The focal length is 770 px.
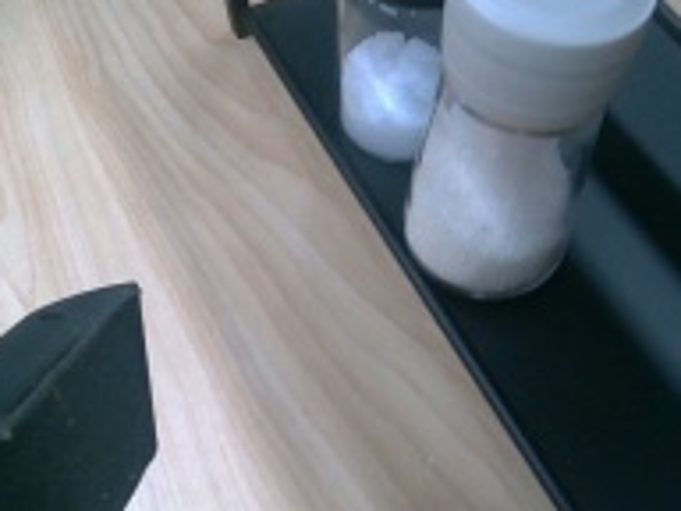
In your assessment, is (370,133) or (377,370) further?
(370,133)

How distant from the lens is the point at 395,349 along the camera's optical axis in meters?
0.321

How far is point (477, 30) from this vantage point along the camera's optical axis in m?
0.209

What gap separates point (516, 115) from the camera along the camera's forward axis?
0.226 meters

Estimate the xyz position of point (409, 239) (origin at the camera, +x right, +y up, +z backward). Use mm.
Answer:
(29, 6, -312)

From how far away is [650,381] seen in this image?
0.984ft

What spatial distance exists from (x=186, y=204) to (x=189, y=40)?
10.4 centimetres

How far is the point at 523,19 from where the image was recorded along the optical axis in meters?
0.202

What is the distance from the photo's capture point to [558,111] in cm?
22.1

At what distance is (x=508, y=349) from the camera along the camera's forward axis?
30.9 centimetres

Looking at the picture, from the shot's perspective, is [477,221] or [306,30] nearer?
[477,221]

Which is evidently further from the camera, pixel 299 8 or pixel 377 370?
pixel 299 8

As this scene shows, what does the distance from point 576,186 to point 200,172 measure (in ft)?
0.596

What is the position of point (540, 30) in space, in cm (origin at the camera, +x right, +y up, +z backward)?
(5.4, 6.0, -20.1)

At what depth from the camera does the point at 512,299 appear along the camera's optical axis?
0.321m

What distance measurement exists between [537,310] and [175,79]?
216mm

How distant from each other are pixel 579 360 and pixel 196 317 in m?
0.160
